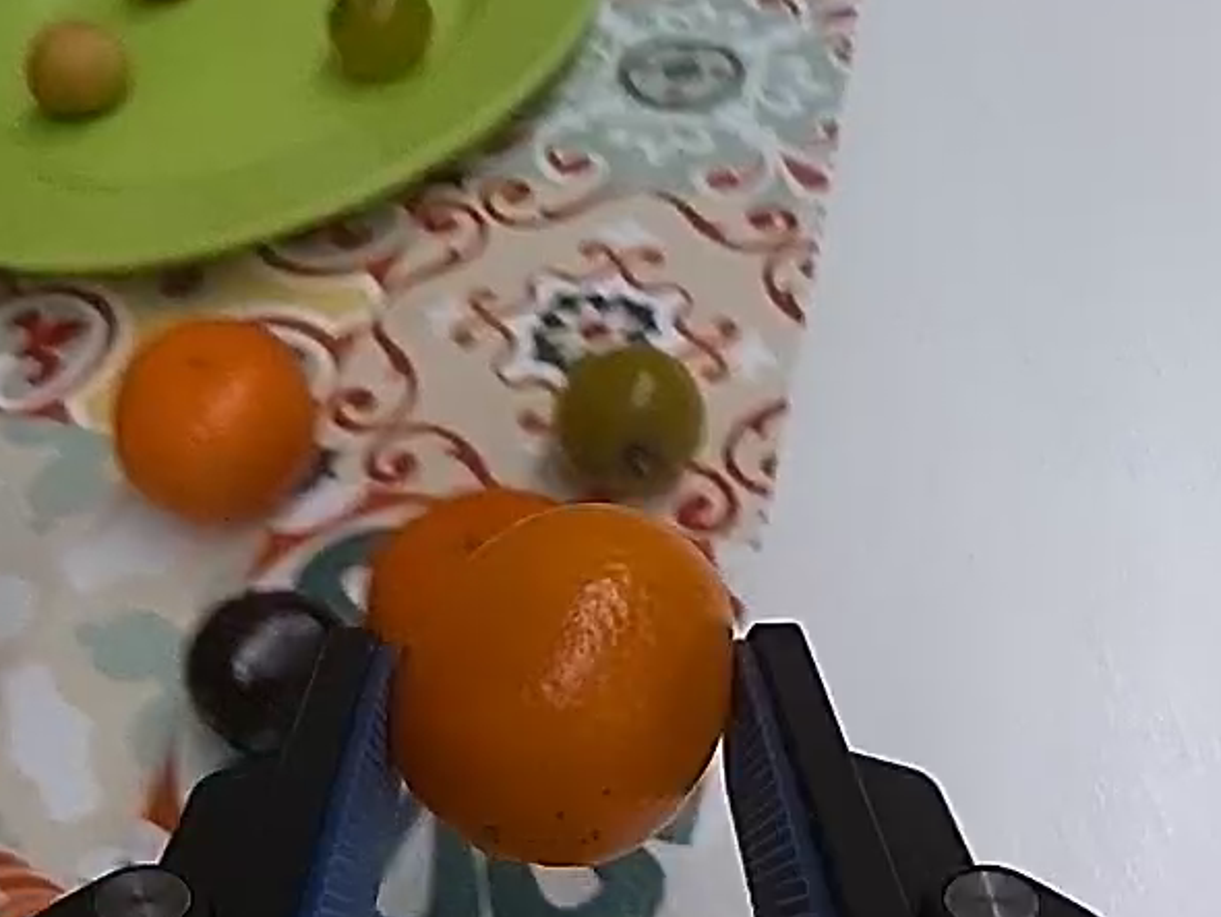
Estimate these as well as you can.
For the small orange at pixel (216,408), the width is 38 millimeters.
